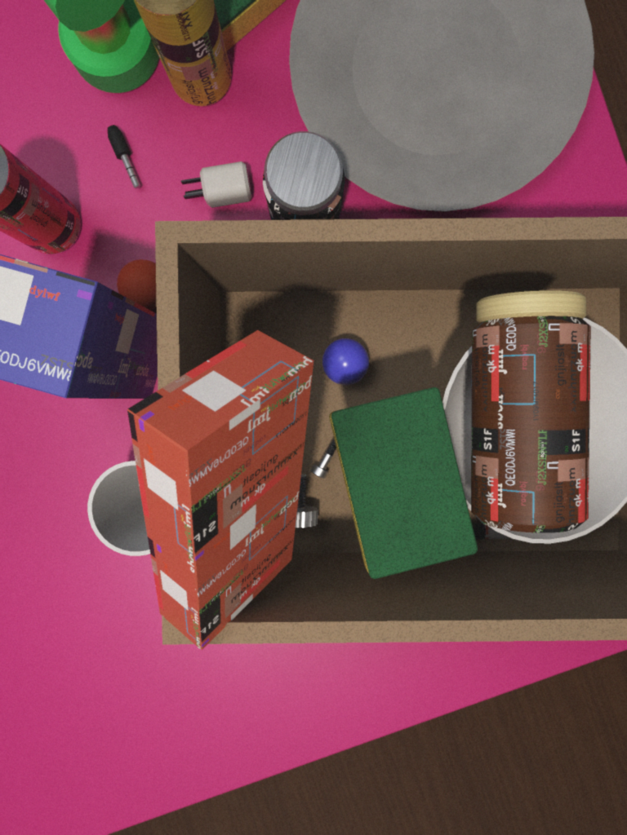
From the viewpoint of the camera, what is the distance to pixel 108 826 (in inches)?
21.69

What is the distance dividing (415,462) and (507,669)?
0.269 metres

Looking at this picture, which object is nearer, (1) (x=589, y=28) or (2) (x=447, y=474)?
(2) (x=447, y=474)

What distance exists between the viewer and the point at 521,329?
0.363m

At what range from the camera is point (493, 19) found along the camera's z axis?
20.68 inches

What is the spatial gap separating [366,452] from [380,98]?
1.079 feet

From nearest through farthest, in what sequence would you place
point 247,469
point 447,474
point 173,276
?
point 247,469
point 173,276
point 447,474

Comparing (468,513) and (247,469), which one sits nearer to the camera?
(247,469)

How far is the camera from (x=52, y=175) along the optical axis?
53.3cm

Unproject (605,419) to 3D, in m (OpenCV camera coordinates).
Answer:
(0.234, 0.002, 0.483)

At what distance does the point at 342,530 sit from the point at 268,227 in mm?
282

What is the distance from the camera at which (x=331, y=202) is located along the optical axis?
442 mm

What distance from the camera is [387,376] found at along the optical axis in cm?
53.6

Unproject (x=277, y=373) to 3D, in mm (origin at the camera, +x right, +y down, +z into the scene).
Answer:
(-17, -21, 288)

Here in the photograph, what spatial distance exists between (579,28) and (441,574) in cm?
47.0

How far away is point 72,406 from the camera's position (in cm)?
53.9

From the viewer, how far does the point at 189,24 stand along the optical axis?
1.367 ft
